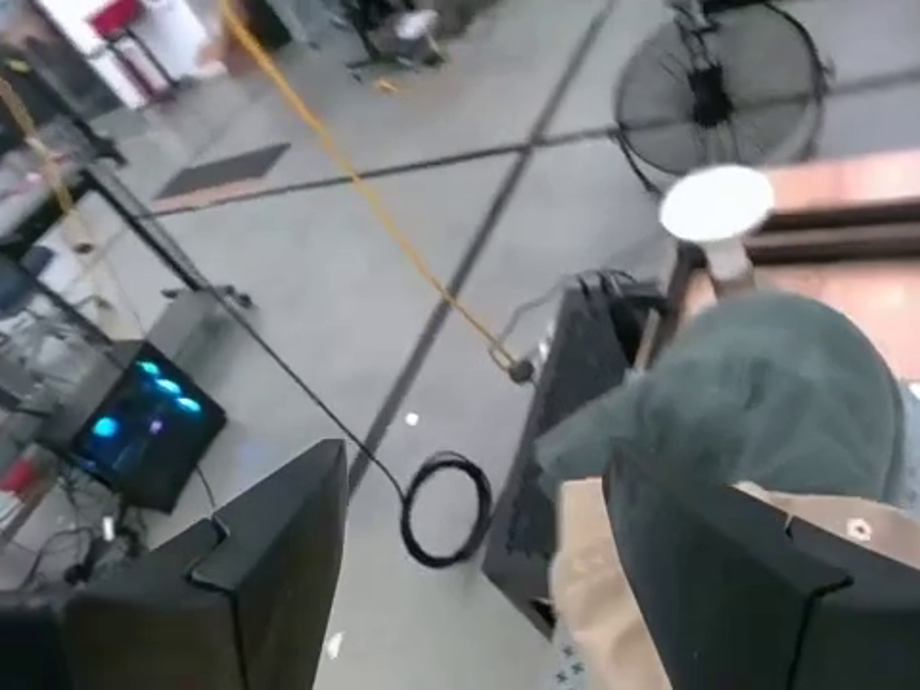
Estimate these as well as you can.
To grasp the tan hat at <591, 591>, the jaws have to slide right.
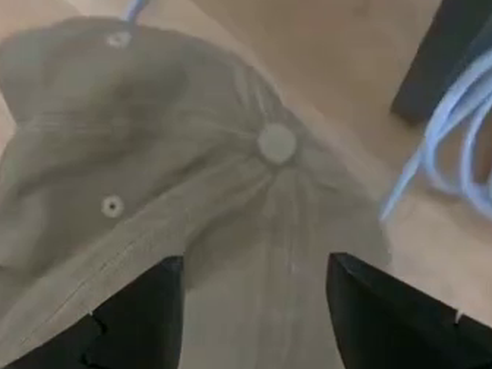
To grasp the hat at <163, 166>, the jaws have to slide left.
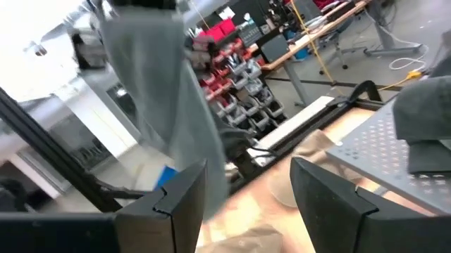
To grasp the hat at <421, 105>, the jaws have to slide right.
